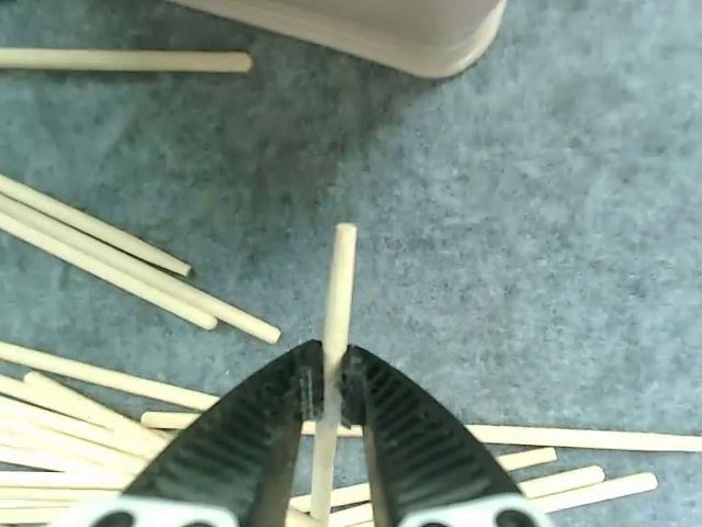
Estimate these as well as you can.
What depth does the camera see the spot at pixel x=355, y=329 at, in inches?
6.5 in.
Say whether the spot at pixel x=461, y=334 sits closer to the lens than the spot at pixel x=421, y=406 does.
no
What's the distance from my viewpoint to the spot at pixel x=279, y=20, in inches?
The spot at pixel x=279, y=20 sits about 5.6 in away.
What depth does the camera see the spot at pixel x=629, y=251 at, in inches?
The depth is 6.0 in.
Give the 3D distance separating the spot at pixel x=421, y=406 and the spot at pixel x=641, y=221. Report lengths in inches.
Somewhere around 3.8 in.
